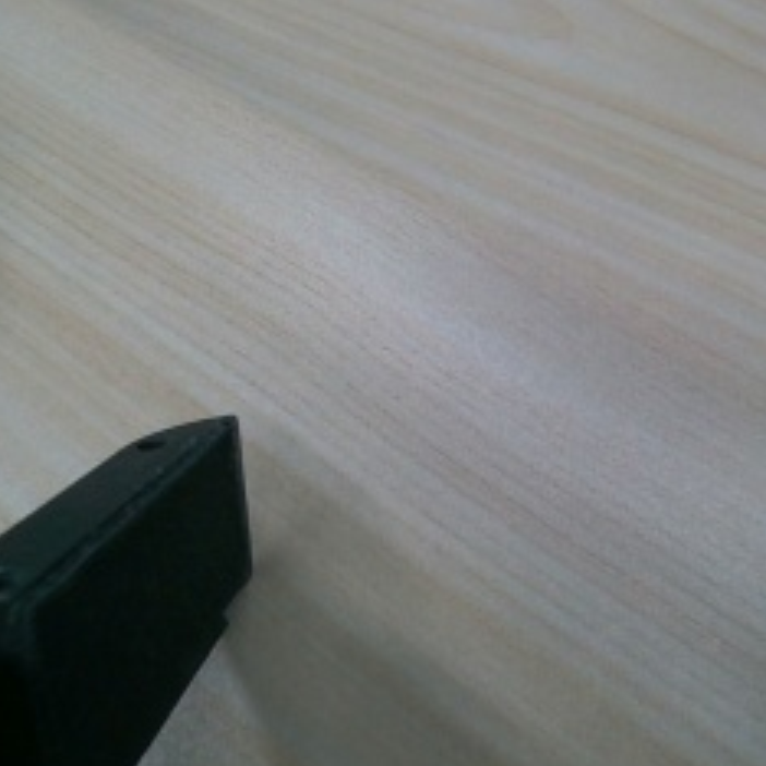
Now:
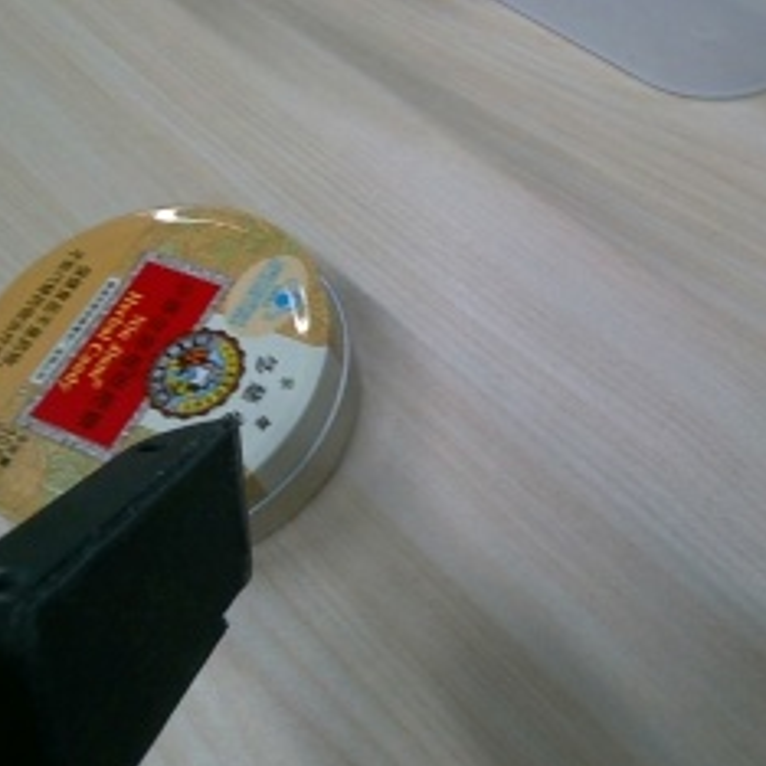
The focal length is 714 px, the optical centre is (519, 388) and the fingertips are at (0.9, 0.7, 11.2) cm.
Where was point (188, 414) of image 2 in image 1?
out of view
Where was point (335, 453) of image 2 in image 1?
out of view
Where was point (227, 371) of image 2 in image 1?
out of view
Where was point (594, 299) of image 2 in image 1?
[219, 161]
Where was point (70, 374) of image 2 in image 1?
out of view
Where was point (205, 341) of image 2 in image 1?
out of view
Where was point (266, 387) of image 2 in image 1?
out of view
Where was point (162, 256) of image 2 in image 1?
out of view
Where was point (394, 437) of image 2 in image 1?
out of view
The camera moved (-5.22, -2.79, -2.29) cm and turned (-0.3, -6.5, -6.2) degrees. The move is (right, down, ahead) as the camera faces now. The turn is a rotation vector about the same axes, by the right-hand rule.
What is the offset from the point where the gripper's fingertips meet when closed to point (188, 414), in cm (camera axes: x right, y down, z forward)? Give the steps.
Match in image 1: out of view, so can't triangulate
Depth ≈ 12.4 cm
Right of the camera = (x - centre x) · depth / focal length = (188 - 519) · 12.4 / 714 = -5.7 cm
Down from the camera = (y - centre y) · depth / focal length = (414 - 388) · 12.4 / 714 = 0.5 cm
Offset = (right, down, depth) - fingertips = (-5.7, 0.5, 12.4) - (0.9, 0.7, 11.2) = (-6.6, -0.2, 1.2) cm
If I closed now, would that point be between the fingertips? no
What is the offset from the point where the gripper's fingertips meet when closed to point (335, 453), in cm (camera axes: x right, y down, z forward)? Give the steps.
Match in image 1: out of view, so can't triangulate
Depth ≈ 13.8 cm
Right of the camera = (x - centre x) · depth / focal length = (335 - 519) · 13.8 / 714 = -3.6 cm
Down from the camera = (y - centre y) · depth / focal length = (453 - 388) · 13.8 / 714 = 1.3 cm
Offset = (right, down, depth) - fingertips = (-3.6, 1.3, 13.8) - (0.9, 0.7, 11.2) = (-4.5, 0.6, 2.6) cm
If I closed now, would that point be between the fingertips? no
